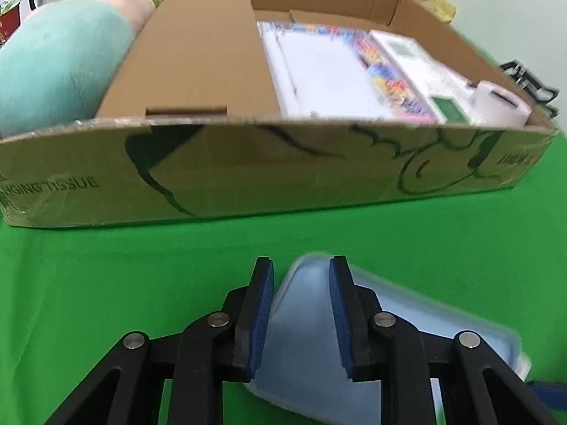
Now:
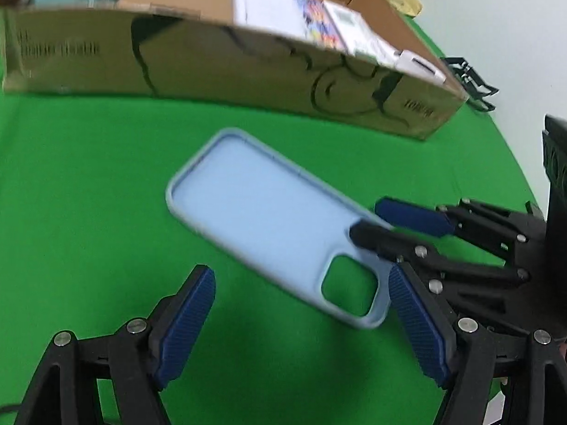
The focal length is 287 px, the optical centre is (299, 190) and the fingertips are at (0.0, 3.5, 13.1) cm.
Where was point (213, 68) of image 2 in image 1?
[264, 177]
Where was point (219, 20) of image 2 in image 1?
[258, 119]
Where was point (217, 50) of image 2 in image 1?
[265, 155]
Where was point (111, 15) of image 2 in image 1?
[93, 137]
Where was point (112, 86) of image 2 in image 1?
[132, 216]
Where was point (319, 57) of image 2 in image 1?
[409, 138]
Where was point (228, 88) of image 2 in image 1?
[290, 196]
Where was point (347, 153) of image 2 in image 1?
[446, 239]
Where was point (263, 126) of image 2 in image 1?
[341, 233]
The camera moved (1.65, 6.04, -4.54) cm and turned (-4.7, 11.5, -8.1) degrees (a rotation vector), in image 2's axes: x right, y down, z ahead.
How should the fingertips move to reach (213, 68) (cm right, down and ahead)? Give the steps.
In image 1: (264, 177)
Lens distortion: too large to triangulate
Estimated depth: about 16.9 cm
Right of the camera: about -5.6 cm
Down from the camera: about -8.0 cm
From the fingertips = (right, down, depth) - fingertips = (-5.6, -8.0, 16.9) - (0.0, 3.5, 13.1) = (-5.6, -11.5, 3.8) cm
Between the fingers? no
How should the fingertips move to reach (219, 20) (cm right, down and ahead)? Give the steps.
In image 1: (258, 119)
Lens distortion: too large to triangulate
Estimated depth: about 14.0 cm
Right of the camera: about -4.7 cm
Down from the camera: about -9.8 cm
From the fingertips = (right, down, depth) - fingertips = (-4.7, -9.8, 14.0) - (0.0, 3.5, 13.1) = (-4.7, -13.3, 0.9) cm
Between the fingers? no
